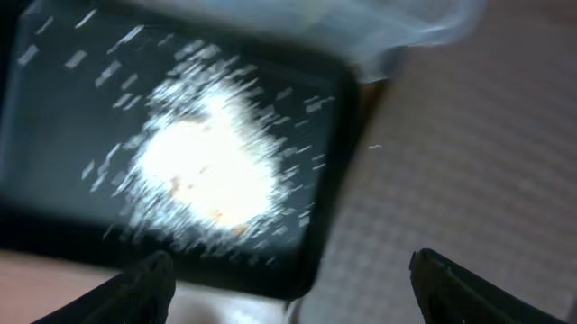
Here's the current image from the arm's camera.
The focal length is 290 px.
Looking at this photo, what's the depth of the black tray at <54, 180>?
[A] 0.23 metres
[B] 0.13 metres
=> [A]
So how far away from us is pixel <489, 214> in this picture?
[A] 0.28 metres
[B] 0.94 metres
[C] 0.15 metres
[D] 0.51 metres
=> [A]
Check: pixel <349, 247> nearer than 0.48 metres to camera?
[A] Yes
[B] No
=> [A]
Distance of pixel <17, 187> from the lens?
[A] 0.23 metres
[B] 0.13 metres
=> [A]
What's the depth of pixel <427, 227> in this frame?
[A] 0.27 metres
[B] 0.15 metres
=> [A]
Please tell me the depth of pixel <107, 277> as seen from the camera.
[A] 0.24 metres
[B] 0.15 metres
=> [A]
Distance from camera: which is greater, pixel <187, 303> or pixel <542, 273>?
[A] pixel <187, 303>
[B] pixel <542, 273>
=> [B]
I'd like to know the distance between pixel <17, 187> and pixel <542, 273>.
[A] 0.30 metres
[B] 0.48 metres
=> [B]
